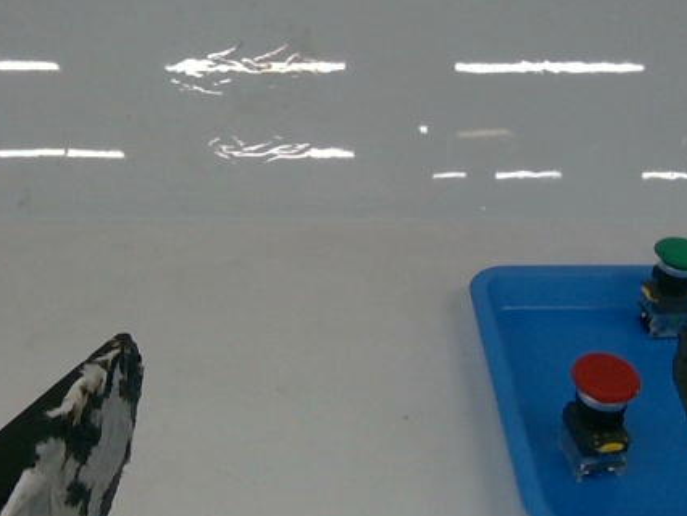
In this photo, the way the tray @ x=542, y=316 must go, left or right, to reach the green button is right.
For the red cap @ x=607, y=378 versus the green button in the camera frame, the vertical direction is down.
